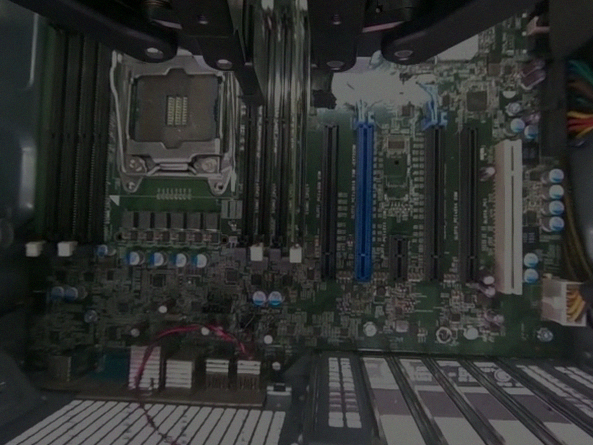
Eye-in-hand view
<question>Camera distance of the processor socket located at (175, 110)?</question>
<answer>245 mm</answer>
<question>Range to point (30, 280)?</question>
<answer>251 mm</answer>
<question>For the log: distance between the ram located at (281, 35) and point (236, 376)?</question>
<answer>203 mm</answer>
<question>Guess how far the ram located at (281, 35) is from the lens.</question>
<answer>241 mm</answer>
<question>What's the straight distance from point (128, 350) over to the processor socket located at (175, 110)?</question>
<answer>149 mm</answer>
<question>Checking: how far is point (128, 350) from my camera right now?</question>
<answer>244 mm</answer>
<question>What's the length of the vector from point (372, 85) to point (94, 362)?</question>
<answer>237 mm</answer>
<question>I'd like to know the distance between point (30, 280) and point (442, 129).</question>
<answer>268 mm</answer>
